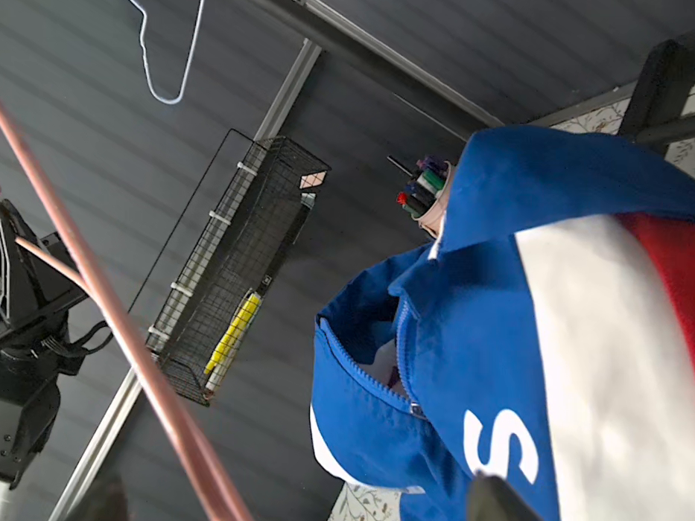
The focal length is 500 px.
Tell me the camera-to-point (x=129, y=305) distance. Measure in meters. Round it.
roughly 0.79 m

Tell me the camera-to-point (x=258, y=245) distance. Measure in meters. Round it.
roughly 0.77 m

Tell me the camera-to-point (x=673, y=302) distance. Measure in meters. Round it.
roughly 0.17 m

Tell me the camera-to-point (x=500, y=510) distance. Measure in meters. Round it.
roughly 0.09 m

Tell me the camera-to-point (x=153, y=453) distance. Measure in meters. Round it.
roughly 0.81 m

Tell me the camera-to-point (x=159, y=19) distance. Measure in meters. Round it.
roughly 0.79 m

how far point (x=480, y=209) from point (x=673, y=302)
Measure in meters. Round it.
roughly 0.06 m

